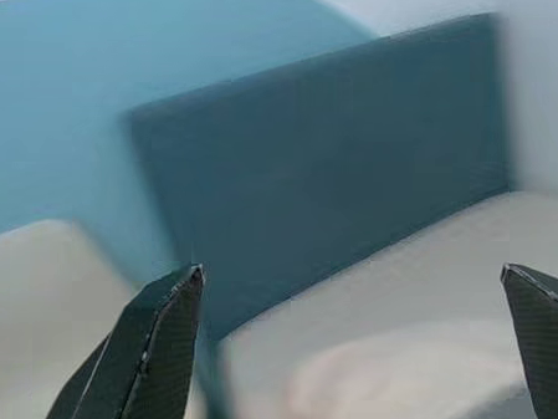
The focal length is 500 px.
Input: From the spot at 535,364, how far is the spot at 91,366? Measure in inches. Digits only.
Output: 3.2
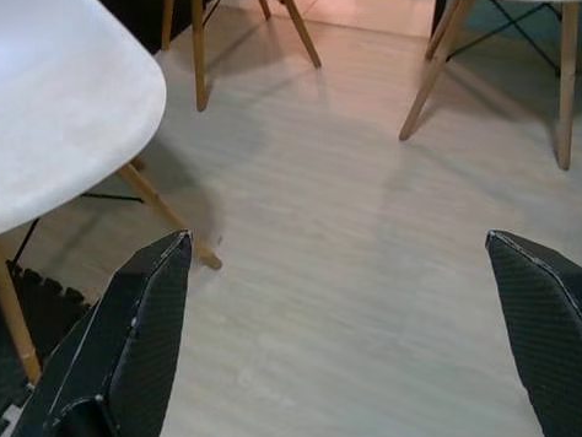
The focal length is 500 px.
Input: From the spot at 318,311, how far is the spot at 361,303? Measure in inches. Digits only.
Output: 3.1
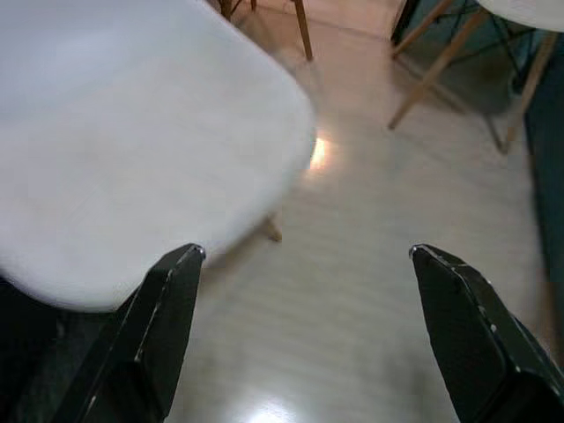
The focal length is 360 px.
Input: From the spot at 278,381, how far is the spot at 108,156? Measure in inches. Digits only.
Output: 22.4
